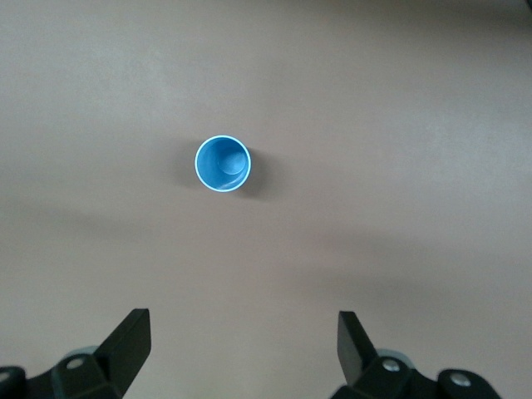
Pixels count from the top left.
How far should the end effector advance along its axis to be level with the cup near (x=222, y=162) in centimeters? Roughly is fine. 41 centimeters along the approach axis.
What vertical correction in the tool frame aligns the tool tip with the cup near (x=222, y=162) in centimeters? Roughly is fine. Estimate: 8 centimeters up.
Checking alignment with the cup near (x=222, y=162): does the arm go left or right? Left, as far as I can tell.
